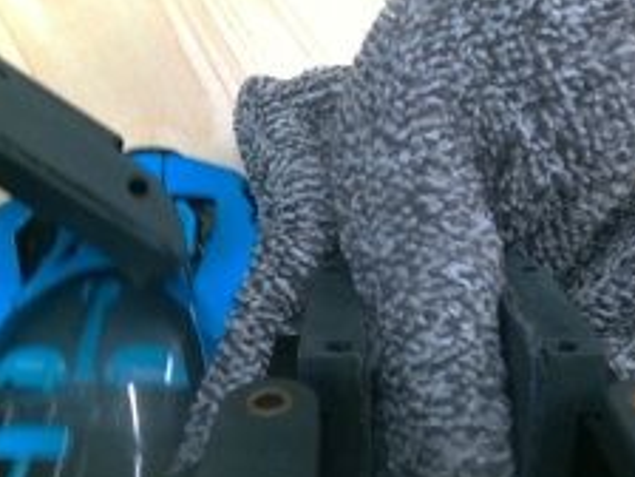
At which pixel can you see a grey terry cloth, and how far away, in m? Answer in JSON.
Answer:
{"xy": [537, 211], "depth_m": 0.083}

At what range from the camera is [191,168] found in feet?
0.412

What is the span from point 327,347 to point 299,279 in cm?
2.2

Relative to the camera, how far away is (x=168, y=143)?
15.3cm

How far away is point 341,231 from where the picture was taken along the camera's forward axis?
86mm

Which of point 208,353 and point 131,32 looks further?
point 131,32

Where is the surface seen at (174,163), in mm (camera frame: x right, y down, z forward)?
(-29, -15, 128)

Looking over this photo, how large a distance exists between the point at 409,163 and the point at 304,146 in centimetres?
2.8

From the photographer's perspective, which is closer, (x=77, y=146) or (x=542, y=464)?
(x=542, y=464)

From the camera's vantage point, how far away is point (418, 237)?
73mm

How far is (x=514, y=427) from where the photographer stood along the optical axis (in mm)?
68

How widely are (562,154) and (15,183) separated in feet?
0.261

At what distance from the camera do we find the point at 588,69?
0.254 feet

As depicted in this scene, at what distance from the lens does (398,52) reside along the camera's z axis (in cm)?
8.1

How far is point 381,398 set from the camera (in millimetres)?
71

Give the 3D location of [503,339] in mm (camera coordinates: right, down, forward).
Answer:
(22, 12, 72)

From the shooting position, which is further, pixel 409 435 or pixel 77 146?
pixel 77 146
